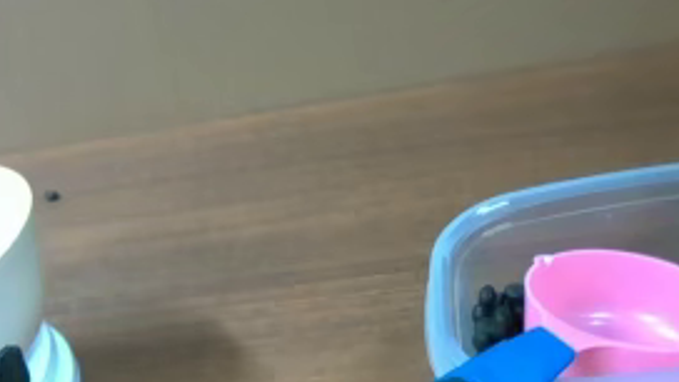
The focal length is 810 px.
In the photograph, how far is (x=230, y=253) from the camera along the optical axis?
0.49 metres

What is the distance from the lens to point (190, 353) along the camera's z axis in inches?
16.53

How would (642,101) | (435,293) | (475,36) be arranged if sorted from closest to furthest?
(435,293), (642,101), (475,36)

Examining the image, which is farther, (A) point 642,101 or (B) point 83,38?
(B) point 83,38

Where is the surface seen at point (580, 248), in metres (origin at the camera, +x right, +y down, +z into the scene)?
(0.101, 0.024, 0.334)

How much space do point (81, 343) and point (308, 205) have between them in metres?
0.15

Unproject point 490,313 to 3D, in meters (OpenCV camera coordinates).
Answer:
(0.059, 0.047, 0.315)

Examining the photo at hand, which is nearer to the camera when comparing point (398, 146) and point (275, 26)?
point (398, 146)

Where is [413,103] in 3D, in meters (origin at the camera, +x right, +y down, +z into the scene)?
(0.056, -0.066, 0.600)

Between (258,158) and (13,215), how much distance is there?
216 mm

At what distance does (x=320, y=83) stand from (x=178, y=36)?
0.371 ft

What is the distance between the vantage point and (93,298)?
484 millimetres

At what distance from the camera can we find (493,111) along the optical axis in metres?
0.56

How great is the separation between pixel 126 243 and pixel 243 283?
4.19 inches

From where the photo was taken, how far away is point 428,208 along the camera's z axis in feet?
1.57

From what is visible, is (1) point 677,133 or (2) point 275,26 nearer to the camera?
(1) point 677,133

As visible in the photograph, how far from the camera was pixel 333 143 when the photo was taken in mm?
579

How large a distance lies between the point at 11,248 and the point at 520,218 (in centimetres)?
20.3

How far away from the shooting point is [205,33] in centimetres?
61.9

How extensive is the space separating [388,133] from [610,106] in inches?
6.07

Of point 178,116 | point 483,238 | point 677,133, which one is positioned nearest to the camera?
point 483,238

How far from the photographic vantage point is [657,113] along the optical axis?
50.6 centimetres

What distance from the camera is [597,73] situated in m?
0.57
